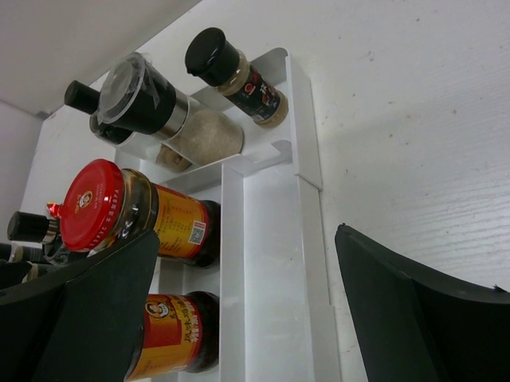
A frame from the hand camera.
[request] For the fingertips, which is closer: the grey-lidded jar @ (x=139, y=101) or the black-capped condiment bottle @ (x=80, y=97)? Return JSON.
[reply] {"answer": "grey-lidded jar"}
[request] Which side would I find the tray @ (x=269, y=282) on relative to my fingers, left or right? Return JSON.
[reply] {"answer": "right"}
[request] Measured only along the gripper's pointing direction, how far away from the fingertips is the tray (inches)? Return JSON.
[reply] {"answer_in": 1.3}
